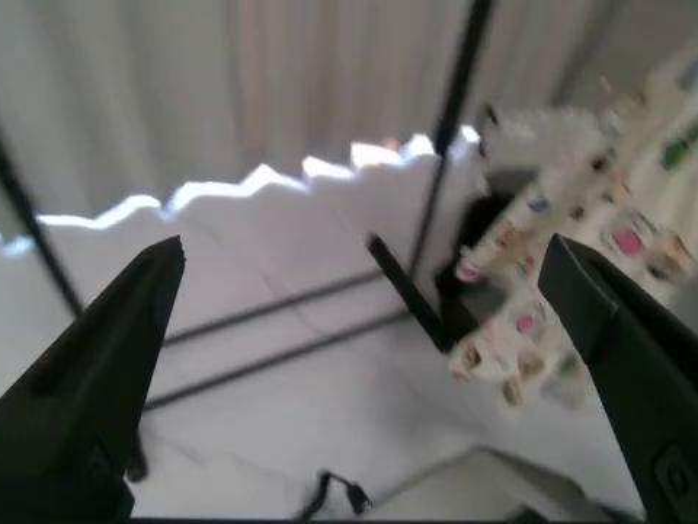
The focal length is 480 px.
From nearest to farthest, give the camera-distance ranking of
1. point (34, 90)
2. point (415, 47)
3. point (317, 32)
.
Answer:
1. point (34, 90)
2. point (317, 32)
3. point (415, 47)

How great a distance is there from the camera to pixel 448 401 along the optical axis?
1050 mm

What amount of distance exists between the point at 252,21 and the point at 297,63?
0.548ft

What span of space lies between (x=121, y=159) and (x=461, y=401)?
1065mm

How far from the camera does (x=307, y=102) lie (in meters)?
1.366

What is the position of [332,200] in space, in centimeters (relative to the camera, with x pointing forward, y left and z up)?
(148.4, 5.3, 19.2)

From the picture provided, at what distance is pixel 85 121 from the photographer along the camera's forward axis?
113.1cm

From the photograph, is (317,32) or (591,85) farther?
(591,85)

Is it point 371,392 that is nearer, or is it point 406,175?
point 371,392

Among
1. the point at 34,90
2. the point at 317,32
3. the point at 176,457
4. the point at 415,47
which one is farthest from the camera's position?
the point at 415,47

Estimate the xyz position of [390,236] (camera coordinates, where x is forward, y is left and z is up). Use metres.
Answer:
(1.406, -0.122, 0.074)

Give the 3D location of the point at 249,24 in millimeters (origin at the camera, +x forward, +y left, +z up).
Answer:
(1149, 245, 585)

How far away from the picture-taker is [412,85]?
1.528m

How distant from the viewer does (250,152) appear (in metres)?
1.409

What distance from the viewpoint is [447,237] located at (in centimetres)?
141.1

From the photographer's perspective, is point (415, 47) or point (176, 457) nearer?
point (176, 457)

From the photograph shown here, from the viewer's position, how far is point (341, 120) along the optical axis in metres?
1.466

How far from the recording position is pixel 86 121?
3.718 ft

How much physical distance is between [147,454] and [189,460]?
0.271 feet

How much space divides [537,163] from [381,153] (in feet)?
2.033

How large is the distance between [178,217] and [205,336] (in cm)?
44.0

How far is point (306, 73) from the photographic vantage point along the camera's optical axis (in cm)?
129.9

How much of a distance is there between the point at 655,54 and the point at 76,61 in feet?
5.374
